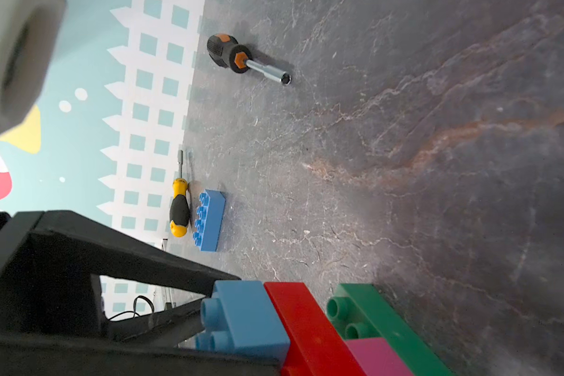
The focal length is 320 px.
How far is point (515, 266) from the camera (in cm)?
10.2
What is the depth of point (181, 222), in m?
0.529
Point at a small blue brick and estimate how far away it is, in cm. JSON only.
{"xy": [243, 326], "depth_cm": 10.6}
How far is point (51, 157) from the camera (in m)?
0.653
